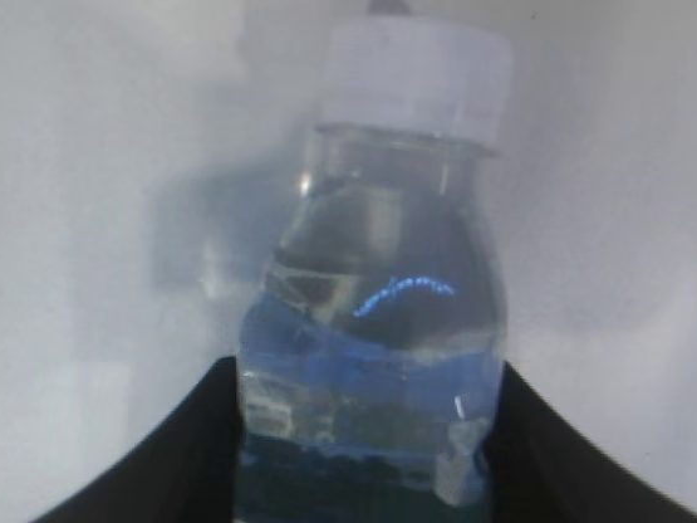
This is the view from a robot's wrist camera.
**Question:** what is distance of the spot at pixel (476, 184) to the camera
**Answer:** 13.6 cm

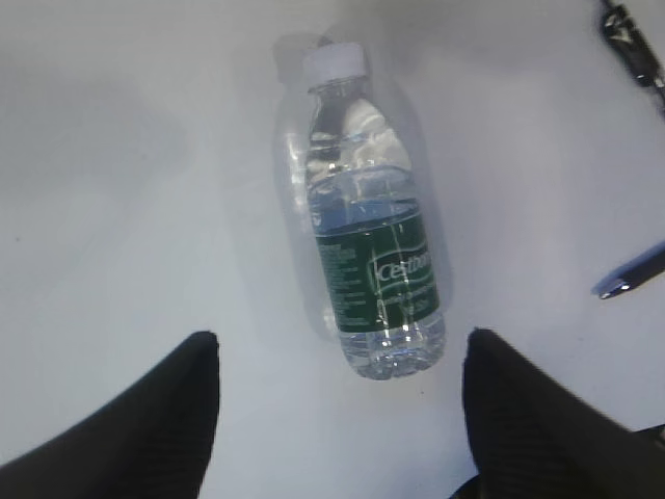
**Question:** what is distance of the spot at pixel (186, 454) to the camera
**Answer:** 9.7 cm

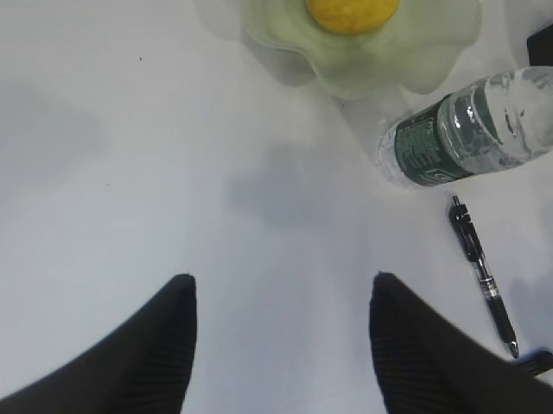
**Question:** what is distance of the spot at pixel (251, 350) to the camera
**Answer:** 30.3 cm

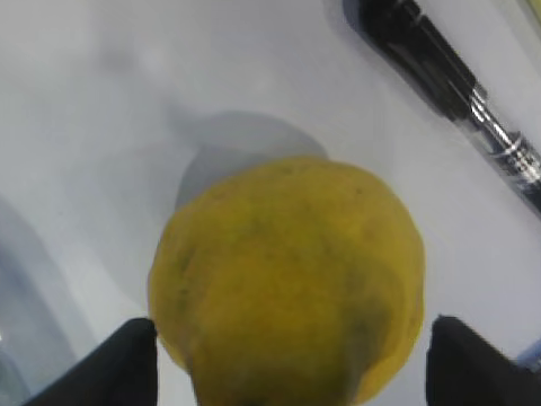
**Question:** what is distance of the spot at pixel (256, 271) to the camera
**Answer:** 11.1 cm

